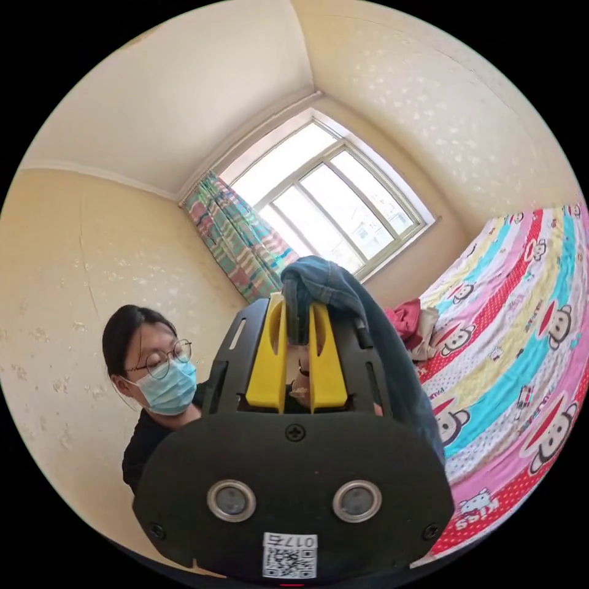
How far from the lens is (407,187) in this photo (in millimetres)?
1205

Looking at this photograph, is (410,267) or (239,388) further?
(410,267)

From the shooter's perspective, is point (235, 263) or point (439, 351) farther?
point (235, 263)

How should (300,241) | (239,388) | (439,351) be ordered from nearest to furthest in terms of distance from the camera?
1. (239,388)
2. (439,351)
3. (300,241)

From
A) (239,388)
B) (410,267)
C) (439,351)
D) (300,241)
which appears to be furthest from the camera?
(300,241)

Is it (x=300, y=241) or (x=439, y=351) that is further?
(x=300, y=241)

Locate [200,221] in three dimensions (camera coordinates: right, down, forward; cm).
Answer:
(-97.8, -83.4, 153.2)

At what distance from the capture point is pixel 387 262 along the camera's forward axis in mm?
1340

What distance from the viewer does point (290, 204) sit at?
1.596 m

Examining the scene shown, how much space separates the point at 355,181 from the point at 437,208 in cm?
86.0

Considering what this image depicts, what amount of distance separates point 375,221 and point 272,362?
5.912 ft

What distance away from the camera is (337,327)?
88mm

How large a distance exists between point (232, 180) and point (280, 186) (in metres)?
0.616

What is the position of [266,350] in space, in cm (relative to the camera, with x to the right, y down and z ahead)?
(-1.3, 2.3, 7.8)

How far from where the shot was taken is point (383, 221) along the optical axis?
144.7 cm

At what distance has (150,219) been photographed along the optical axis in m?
1.048

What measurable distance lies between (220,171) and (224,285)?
4.108ft

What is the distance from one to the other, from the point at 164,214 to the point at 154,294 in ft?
3.402

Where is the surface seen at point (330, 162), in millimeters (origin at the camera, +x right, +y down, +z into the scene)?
(369, -1443, 1431)

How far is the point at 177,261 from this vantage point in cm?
109.8

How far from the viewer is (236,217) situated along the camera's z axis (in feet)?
4.638

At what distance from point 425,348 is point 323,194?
1588 millimetres

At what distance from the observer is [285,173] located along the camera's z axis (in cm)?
154.8
